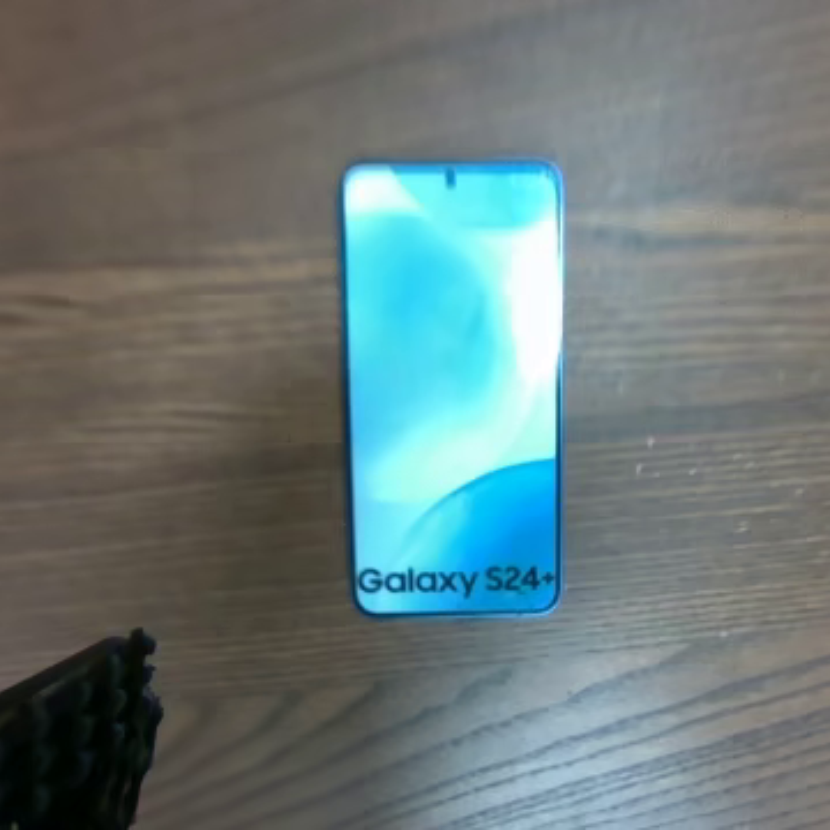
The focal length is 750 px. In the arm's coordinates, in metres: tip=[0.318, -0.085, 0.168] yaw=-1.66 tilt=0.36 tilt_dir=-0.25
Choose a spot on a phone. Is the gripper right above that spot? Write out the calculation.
Phone: pixel (453, 222)
Going straight down, the gripper lands at: (480, 463)
Offset right in the picture ≈ -0.009 m
Offset up in the picture ≈ 0.082 m
Picture right, in the arm's axes = (cos(yaw), sin(yaw)) = (cos(-1.66), sin(-1.66)) = (-0.089, -0.996)
Picture up, in the arm's axes = (-sin(yaw), cos(yaw)) = (0.996, -0.089)
Move = offset right × picture right + offset up × picture up = -0.009 × (-0.089, -0.996) + 0.082 × (0.996, -0.089) = (0.082, 0.002) m
New position = tip + move = (0.318, -0.085) + (0.082, 0.002) = (0.400, -0.083) m
Distance to move = √(0.082² + 0.002²) = 0.082 m
Lined up (within 0.02 m)? 0.082 ≥ 0.02, so no
